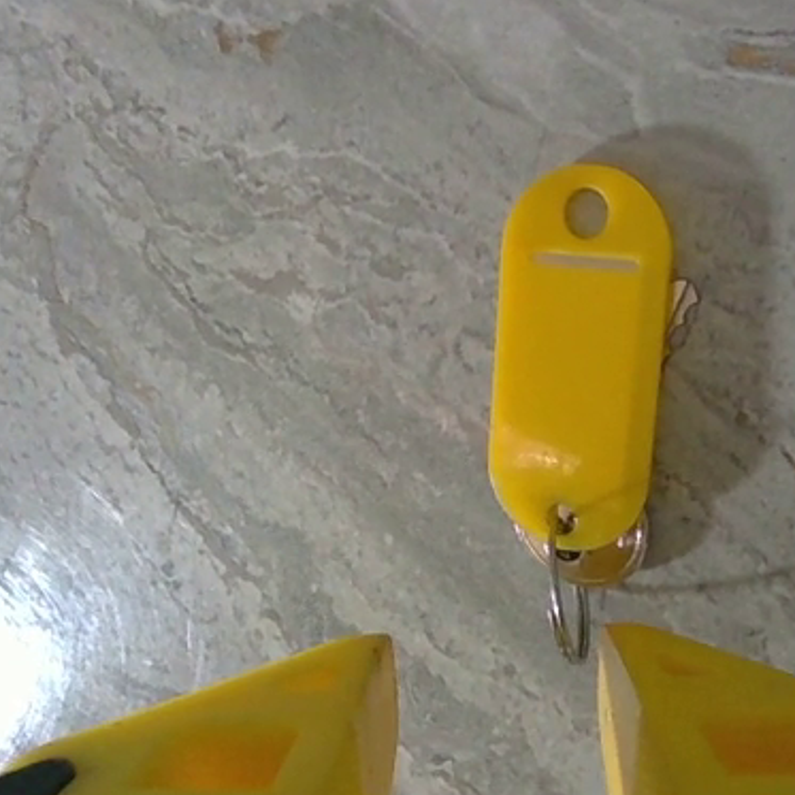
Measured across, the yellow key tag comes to 2.1cm.
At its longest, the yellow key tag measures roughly 4.8cm.
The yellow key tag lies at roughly 10.2cm from the camera.
